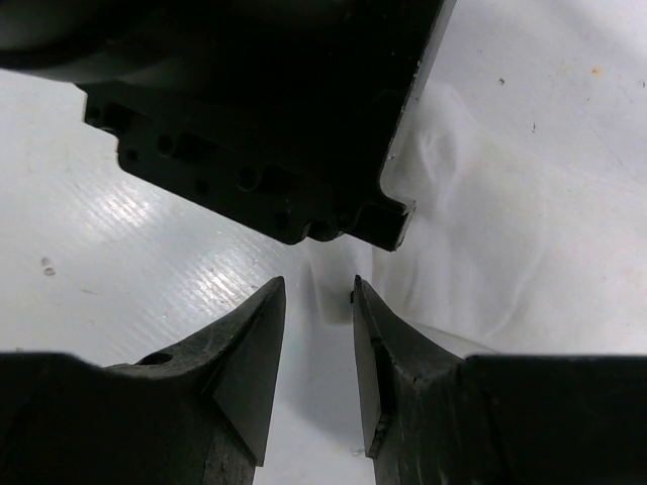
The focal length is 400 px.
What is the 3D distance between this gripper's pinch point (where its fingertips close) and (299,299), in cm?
3.3

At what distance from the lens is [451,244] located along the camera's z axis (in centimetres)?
17.9

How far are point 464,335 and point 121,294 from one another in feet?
0.514

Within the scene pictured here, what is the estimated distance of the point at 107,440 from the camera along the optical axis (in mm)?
42

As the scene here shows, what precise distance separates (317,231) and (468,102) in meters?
0.130

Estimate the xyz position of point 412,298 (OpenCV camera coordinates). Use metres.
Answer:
(0.036, 0.026, 0.179)

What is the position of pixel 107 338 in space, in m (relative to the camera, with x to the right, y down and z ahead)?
(-0.102, 0.045, 0.180)

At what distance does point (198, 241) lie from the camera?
0.591ft

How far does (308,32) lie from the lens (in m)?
0.061

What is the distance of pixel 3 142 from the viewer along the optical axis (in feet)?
0.595

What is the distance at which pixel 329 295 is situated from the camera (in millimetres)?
179

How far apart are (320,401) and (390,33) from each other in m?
0.157

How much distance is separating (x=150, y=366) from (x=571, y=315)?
0.178 meters

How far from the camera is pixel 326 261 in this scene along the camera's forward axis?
7.06 inches

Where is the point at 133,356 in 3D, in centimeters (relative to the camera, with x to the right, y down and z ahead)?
(-9.0, 5.3, 18.0)

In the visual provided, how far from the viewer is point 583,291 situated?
0.178 metres

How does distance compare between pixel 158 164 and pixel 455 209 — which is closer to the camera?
pixel 158 164

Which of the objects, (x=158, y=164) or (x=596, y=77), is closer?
(x=158, y=164)

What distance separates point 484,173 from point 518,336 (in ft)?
0.248

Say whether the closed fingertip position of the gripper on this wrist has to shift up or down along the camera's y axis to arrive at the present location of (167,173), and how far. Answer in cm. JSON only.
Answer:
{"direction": "up", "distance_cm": 3.4}

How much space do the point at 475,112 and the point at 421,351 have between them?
135 mm

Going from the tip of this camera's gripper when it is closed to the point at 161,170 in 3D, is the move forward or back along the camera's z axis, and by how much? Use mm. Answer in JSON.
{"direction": "back", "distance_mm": 59}

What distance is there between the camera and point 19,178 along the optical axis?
0.181 metres

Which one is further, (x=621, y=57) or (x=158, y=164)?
(x=621, y=57)

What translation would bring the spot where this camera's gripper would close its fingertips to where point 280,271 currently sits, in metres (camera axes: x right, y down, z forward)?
(-0.018, -0.005, 0.030)
